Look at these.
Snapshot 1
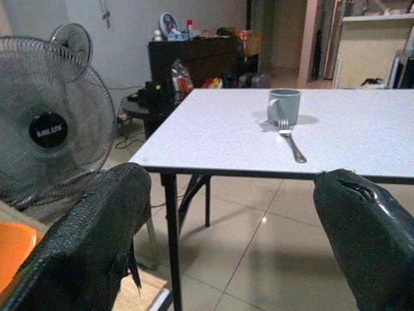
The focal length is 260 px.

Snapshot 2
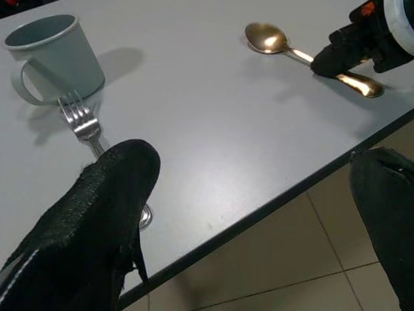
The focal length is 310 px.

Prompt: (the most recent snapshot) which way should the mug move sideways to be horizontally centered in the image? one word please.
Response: right

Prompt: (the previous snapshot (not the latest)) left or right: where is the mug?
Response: right

